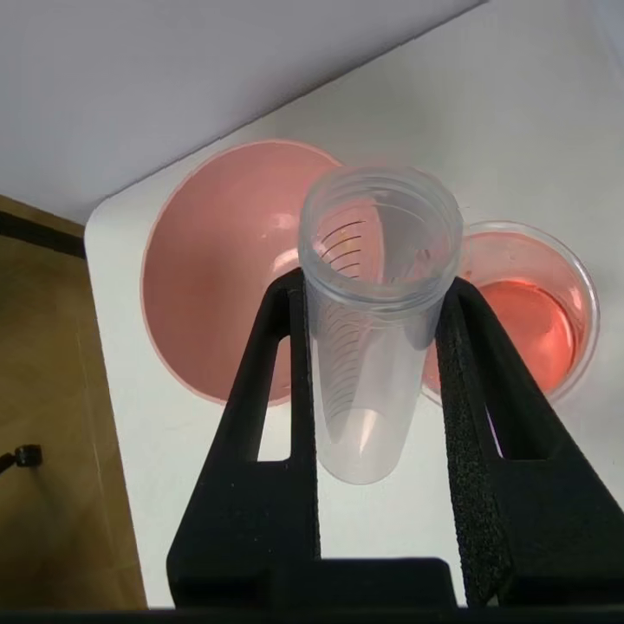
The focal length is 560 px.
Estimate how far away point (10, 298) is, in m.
1.540
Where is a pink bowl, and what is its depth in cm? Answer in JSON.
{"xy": [221, 245], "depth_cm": 36.6}
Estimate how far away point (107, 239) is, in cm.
44.4
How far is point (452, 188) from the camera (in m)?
0.346
